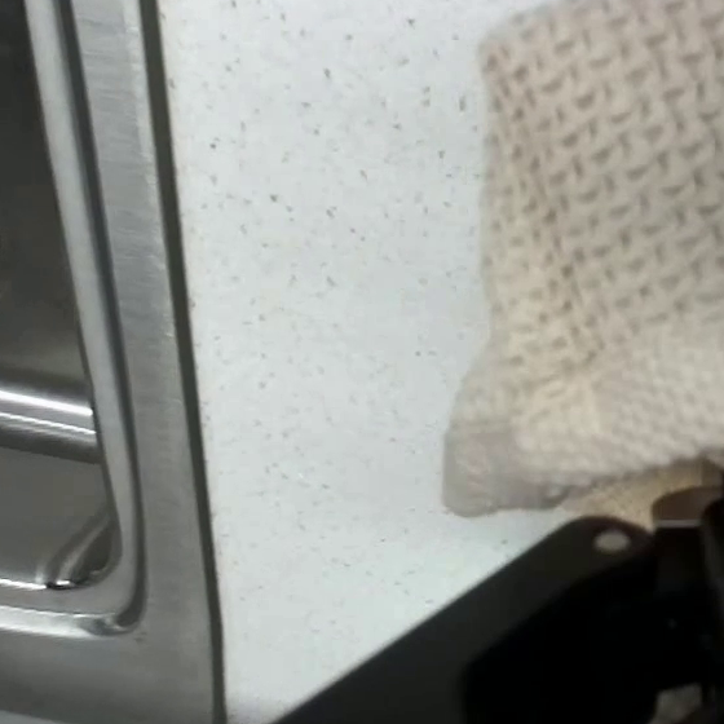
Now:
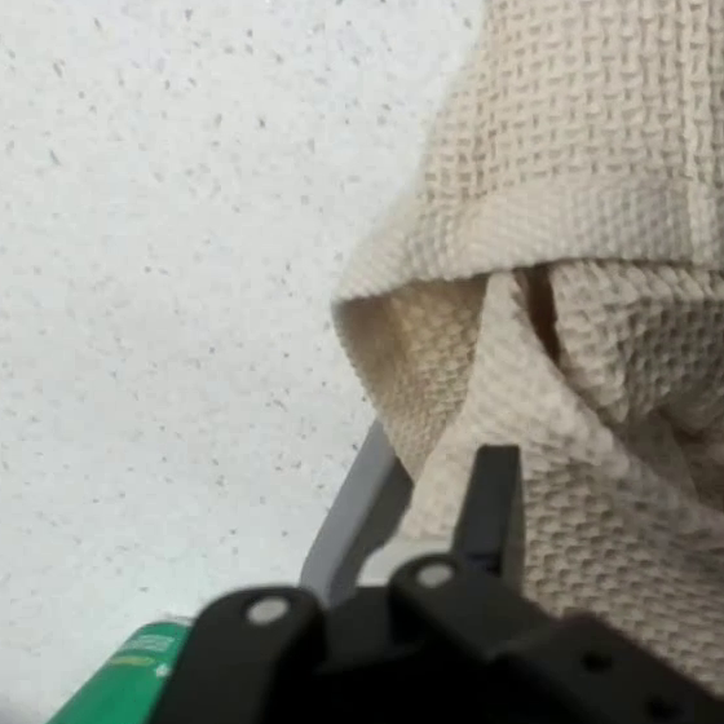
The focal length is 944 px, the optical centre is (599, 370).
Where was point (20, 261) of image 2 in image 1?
[306, 366]
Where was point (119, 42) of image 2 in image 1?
[383, 184]
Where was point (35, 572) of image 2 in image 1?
[333, 605]
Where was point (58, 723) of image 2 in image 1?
hidden
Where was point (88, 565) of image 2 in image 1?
[380, 591]
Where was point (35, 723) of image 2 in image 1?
out of view
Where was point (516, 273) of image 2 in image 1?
moved
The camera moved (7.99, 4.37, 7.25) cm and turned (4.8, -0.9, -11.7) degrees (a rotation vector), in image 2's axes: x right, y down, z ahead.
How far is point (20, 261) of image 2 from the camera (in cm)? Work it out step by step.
In image 1: (306, 366)
Lens distortion: small
Corrected for the turn = (306, 366) rotated by (-4.8, 0.9, 11.7) degrees = (321, 387)
Parallax in x = 321 - 20 = 301 px
Pixels from centre = 321 - 599 = -278 px
Depth = (focal length * move right - pixels from centre * move ahead) / parallax = (944 * 7.99 - (-278) * 7.25) / 301 = (7542.56 - (-2015.5)) / 301 = 9558.06 / 301 = 31.8 cm
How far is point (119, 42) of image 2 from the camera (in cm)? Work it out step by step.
In image 1: (383, 184)
Lens distortion: small
Corrected for the turn = (383, 184) rotated by (-4.8, 0.9, 11.7) degrees = (435, 227)
Parallax in x = 435 - 119 = 316 px
Pixels from centre = 435 - 599 = -164 px
Depth = (focal length * move right - pixels from centre * move ahead) / parallax = (944 * 7.99 - (-164) * 7.25) / 316 = (7542.56 - (-1189)) / 316 = 8731.56 / 316 = 27.6 cm
